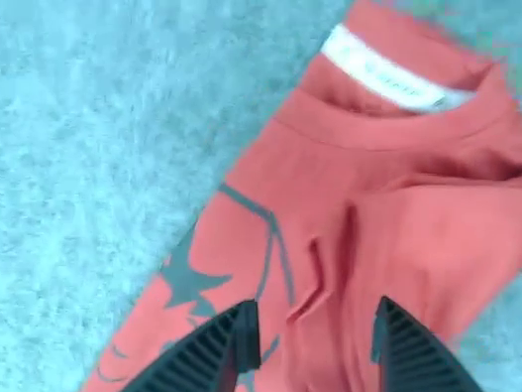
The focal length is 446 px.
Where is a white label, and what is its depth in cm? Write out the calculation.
Pixel: (385, 81)
Opposite edges: (325, 42), (453, 107)
Apparent span = √((453 − 325)² + (107 − 42)²) = 144 px
Physical span ≈ 6.3 cm
Distance from the camera = focal length × physical span / apparent span = 446 × 6.3 / 144 = 19.5 cm
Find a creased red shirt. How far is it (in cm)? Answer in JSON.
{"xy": [395, 199], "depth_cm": 17.8}
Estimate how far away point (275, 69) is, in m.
0.207
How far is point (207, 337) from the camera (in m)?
0.113
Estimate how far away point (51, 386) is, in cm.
24.0
